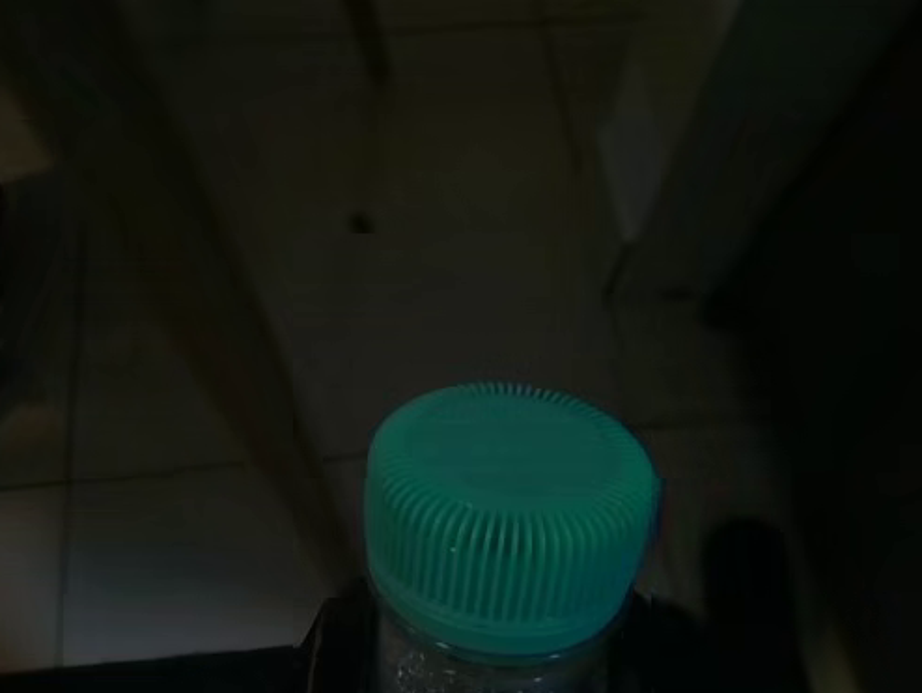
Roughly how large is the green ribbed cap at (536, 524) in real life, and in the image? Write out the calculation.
Actual size ~ 2.7 cm
Opposite edges: (366, 494), (647, 544)
Apparent size = sqrt((647 - 366)**2 + (544 - 494)**2) = 285 px
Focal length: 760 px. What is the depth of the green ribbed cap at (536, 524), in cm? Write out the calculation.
Distance from the camera = focal length * actual size / apparent size = 760 * 2.7 / 285 = 7.2 cm
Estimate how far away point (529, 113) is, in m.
0.889
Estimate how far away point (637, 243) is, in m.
0.737
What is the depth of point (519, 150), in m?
0.871
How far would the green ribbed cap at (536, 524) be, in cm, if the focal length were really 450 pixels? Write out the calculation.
Distance from the camera = focal length * actual size / apparent size = 450 * 2.7 / 285 = 4.3 cm
